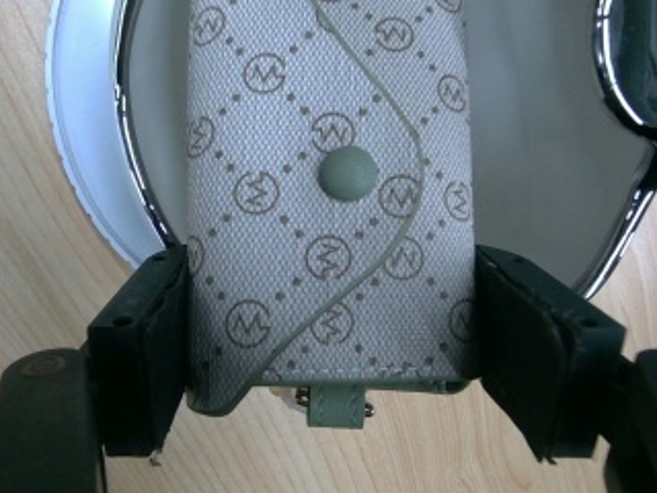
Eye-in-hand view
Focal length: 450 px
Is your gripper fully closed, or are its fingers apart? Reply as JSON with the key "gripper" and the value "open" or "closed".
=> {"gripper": "open"}
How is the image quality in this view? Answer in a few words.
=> Fairly well lit, slightly grainy
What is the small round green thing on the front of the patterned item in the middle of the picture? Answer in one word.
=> Snap
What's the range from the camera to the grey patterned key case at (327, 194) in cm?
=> about 8 centimetres
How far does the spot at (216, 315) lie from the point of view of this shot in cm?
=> about 8 centimetres
